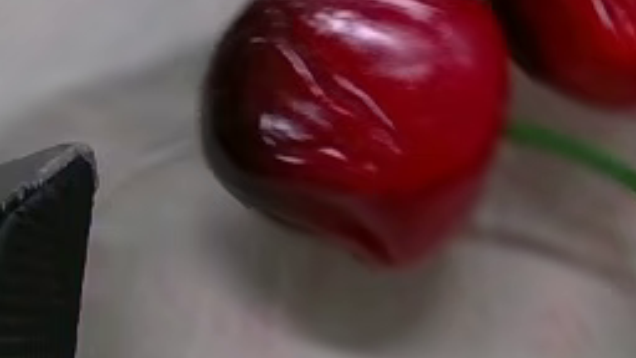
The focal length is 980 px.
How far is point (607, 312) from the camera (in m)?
0.118
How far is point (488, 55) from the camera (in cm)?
10.2
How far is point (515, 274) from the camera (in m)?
0.120
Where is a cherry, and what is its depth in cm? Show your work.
Location: (356, 83)
Edges: (219, 45), (490, 157)
Size in the image = √((490 − 219)² + (157 − 45)²) = 293 px
True size ≈ 3.1 cm
Depth = focal length × true size / size in the image = 980 × 3.1 / 293 = 10.4 cm
